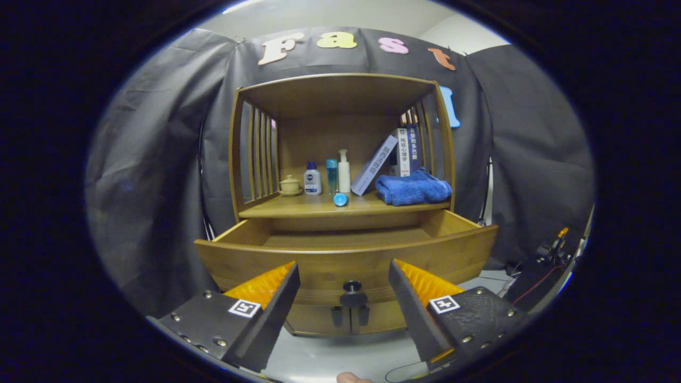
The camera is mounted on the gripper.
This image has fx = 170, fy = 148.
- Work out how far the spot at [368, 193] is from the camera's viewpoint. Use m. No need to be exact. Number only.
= 0.62
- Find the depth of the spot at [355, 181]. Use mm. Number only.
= 678
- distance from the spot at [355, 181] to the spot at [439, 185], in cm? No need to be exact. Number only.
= 36
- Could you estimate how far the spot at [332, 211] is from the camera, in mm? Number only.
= 387
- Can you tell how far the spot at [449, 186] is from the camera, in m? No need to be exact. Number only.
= 0.36
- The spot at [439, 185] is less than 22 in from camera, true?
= yes
